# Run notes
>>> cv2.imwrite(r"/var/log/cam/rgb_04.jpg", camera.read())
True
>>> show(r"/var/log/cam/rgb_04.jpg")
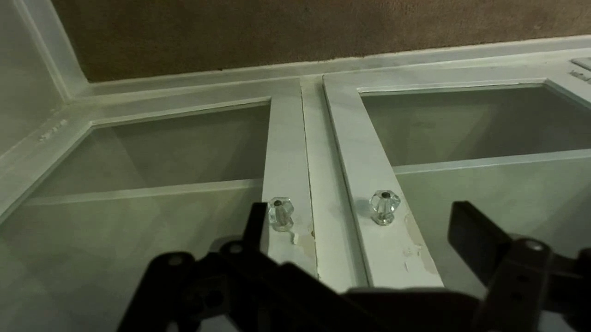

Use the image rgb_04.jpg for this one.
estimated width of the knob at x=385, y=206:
2.7 centimetres
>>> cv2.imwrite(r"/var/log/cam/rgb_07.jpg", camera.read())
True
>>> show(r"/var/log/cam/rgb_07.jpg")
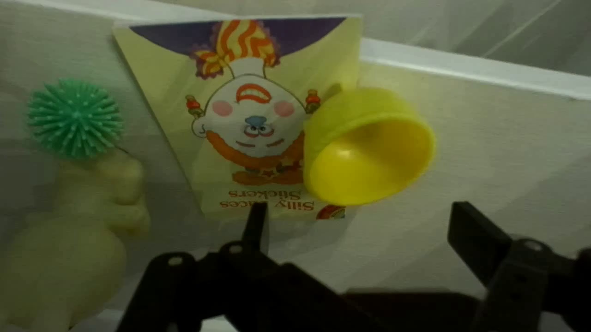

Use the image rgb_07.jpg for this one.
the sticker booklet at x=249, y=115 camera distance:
17.2 centimetres
